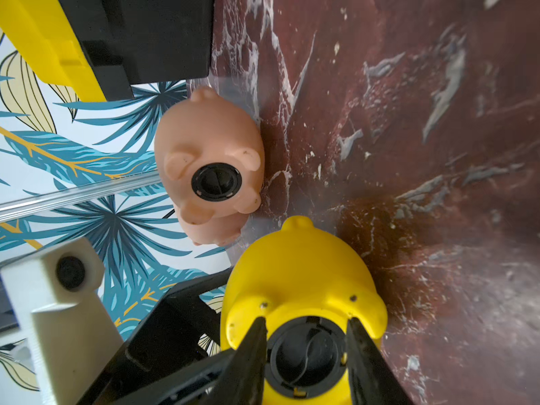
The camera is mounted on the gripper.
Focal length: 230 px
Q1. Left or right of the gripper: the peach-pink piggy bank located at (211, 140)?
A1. left

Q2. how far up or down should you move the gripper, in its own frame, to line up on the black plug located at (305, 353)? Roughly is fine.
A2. down: 1in

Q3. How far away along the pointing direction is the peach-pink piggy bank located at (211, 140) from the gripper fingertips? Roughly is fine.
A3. 5in

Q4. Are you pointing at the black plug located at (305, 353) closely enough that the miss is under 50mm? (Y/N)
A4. Y

